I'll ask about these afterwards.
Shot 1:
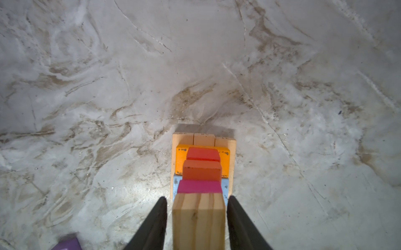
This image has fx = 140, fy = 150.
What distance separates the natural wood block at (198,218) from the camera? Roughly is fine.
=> roughly 3 inches
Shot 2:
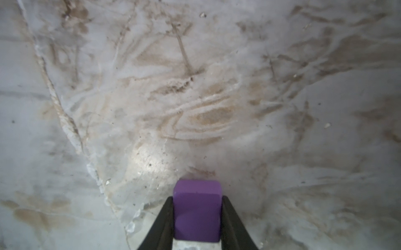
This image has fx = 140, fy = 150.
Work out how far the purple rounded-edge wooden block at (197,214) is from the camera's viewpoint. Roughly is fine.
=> roughly 3 inches
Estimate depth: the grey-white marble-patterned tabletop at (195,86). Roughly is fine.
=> roughly 4 inches
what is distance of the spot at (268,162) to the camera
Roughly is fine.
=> roughly 4 inches
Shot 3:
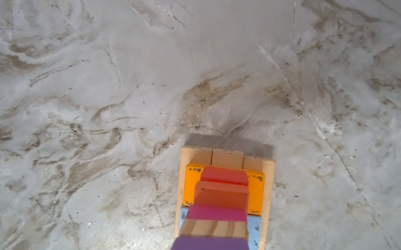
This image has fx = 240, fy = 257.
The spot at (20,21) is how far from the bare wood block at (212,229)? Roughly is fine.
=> roughly 9 inches
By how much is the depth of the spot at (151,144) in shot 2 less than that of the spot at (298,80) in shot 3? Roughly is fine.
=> 4 inches
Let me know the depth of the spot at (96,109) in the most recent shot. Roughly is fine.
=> roughly 8 inches
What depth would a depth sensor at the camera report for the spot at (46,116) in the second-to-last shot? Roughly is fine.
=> roughly 4 inches
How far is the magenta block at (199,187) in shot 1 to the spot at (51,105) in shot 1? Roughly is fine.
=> roughly 8 inches
